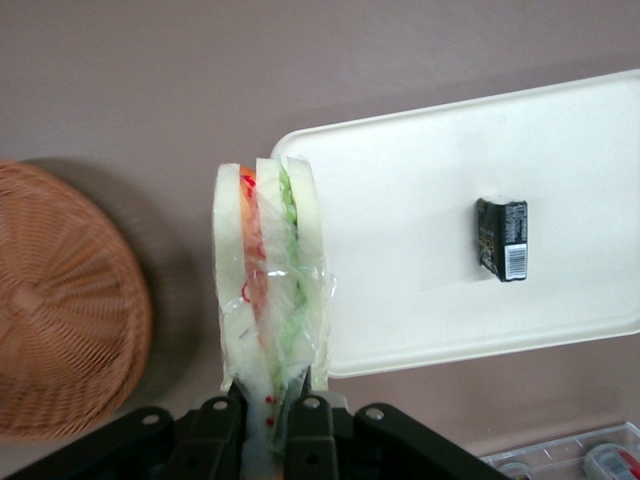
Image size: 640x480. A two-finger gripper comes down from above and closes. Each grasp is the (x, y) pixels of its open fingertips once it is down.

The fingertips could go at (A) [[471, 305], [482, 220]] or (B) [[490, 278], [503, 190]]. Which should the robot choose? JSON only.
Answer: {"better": "B", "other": "finger_hits_object"}

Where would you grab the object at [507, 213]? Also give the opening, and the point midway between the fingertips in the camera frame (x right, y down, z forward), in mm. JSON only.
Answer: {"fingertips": [[461, 239], [536, 226]], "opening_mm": 72, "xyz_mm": [170, -12, 372]}

